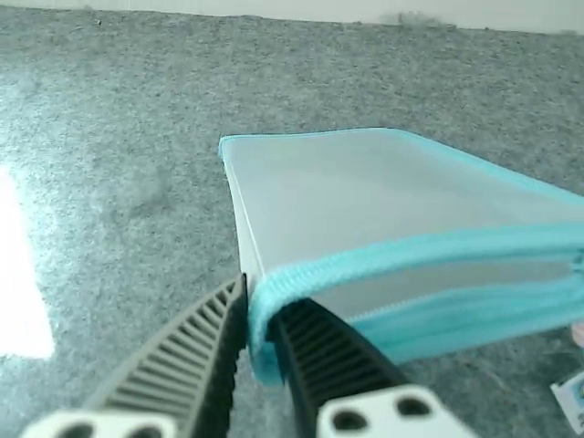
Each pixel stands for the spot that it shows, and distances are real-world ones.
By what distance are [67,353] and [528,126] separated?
34.2 cm

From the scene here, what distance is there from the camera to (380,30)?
391 millimetres

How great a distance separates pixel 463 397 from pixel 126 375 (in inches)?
6.91

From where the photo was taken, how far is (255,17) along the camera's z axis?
1.310 feet

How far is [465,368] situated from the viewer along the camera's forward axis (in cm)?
21.2

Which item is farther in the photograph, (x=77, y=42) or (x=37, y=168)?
(x=77, y=42)

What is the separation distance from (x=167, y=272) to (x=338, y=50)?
0.827ft

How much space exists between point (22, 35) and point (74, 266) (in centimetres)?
26.5

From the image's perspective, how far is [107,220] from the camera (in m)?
0.258

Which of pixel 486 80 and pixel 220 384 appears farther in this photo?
pixel 486 80

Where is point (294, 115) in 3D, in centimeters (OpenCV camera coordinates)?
(0.3, -8.1, 31.7)

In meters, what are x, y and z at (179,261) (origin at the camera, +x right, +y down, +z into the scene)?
(-0.065, 0.024, 0.242)

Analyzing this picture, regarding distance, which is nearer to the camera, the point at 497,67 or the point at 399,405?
the point at 399,405

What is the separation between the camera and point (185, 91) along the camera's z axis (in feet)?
1.083

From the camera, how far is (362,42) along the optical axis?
0.379m

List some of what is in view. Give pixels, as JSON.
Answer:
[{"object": "pouch", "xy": [365, 192]}]

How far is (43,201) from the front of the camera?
26.5 cm

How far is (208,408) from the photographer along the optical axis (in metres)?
0.082
